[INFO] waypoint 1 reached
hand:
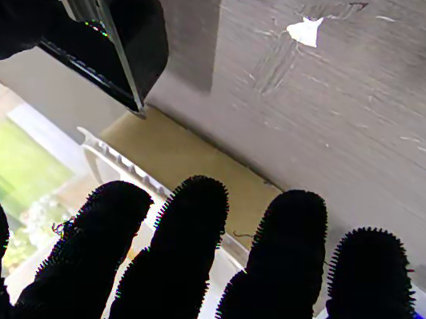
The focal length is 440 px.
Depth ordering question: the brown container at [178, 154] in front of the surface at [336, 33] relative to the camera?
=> no
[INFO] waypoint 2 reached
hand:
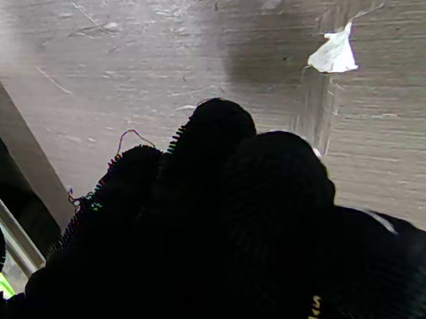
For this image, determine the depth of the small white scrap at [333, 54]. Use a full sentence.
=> Seen from the camera, the small white scrap at [333, 54] lies at a depth of 14 centimeters.
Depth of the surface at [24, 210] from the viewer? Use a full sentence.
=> From the lens, the surface at [24, 210] is about 28 centimeters away.
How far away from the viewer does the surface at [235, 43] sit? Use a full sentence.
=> From the lens, the surface at [235, 43] is about 15 centimeters away.
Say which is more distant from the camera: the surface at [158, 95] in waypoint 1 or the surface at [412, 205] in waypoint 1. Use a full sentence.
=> Seen from the camera, of the surface at [158, 95] in waypoint 1 and the surface at [412, 205] in waypoint 1 the further one is the surface at [158, 95] in waypoint 1.
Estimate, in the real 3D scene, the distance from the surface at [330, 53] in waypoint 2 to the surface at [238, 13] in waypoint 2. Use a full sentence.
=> A straight line from the surface at [330, 53] in waypoint 2 to the surface at [238, 13] in waypoint 2 would be 3 centimeters long.
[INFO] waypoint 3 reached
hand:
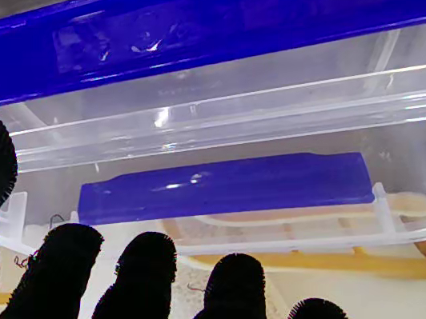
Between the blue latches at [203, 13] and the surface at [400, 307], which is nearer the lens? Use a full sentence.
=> Depth-wise, of the surface at [400, 307] and the blue latches at [203, 13], the nearer is the blue latches at [203, 13].
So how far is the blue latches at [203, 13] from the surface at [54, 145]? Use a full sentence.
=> The segment joining the blue latches at [203, 13] and the surface at [54, 145] has a length of 6 centimeters.
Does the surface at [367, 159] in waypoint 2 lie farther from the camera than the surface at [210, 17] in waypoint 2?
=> yes
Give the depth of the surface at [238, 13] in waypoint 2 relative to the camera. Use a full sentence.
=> The camera is separated from the surface at [238, 13] in waypoint 2 by 14 centimeters.
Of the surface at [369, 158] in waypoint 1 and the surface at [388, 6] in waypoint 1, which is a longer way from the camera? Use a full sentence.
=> Given the surface at [369, 158] in waypoint 1 and the surface at [388, 6] in waypoint 1, the farther one from the lens is the surface at [369, 158] in waypoint 1.
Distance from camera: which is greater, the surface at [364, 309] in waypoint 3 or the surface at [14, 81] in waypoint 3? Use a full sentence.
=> Looking at the surface at [364, 309] in waypoint 3 and the surface at [14, 81] in waypoint 3, the one further back is the surface at [364, 309] in waypoint 3.
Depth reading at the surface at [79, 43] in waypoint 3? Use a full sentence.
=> Judging by eye, the surface at [79, 43] in waypoint 3 is 12 centimeters from the camera.
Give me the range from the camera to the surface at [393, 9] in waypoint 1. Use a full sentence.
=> The distance from the camera to the surface at [393, 9] in waypoint 1 is 16 centimeters.
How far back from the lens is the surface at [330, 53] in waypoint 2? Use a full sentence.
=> The distance between the lens and the surface at [330, 53] in waypoint 2 is 14 centimeters.
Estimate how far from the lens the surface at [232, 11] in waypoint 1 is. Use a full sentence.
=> The photo places the surface at [232, 11] in waypoint 1 at a depth of 20 centimeters.
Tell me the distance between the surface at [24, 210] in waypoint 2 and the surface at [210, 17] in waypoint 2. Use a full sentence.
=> The estimated distance from the surface at [210, 17] in waypoint 2 to the surface at [24, 210] in waypoint 2 is 20 centimeters.
